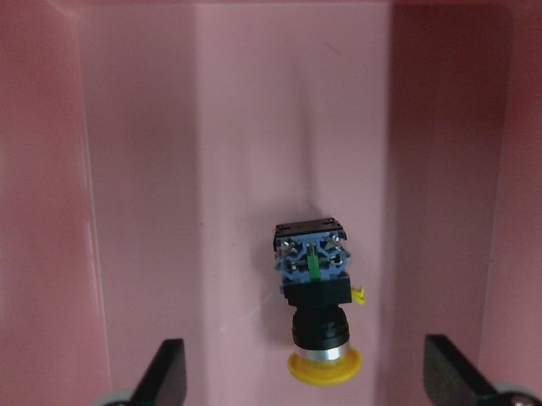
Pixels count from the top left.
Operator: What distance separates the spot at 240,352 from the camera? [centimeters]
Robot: 22.7
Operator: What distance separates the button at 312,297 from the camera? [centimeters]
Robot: 18.8
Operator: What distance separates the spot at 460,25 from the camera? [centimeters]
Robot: 19.4
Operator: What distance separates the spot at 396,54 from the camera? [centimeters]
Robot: 19.7
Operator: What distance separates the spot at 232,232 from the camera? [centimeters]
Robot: 21.3
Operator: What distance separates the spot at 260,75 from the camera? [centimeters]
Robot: 19.8
